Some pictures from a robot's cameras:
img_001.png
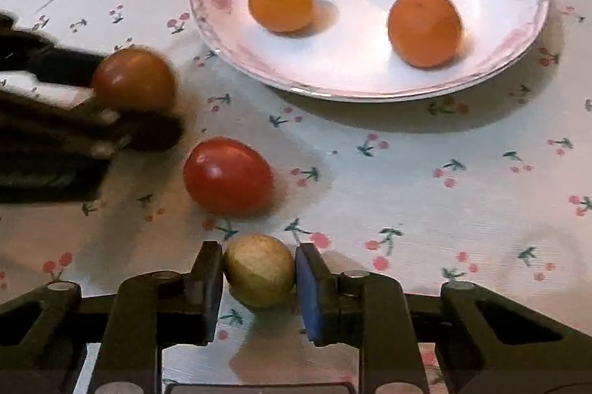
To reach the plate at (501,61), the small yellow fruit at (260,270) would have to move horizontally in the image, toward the right.
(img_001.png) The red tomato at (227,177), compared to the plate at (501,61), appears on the left side in the image.
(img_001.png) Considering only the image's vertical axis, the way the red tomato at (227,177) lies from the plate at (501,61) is down.
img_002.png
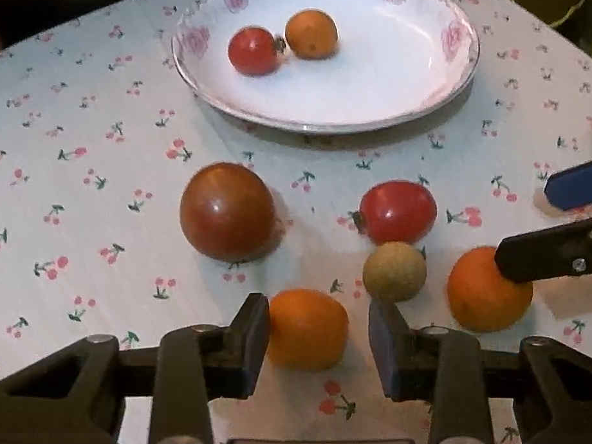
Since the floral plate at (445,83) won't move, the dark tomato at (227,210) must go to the right in the image to meet it.
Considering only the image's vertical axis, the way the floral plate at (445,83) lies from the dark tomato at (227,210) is up.
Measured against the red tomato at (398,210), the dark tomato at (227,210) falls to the left in the image.
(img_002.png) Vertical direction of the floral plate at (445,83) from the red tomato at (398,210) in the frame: up
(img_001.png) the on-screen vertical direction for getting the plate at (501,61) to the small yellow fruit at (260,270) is down
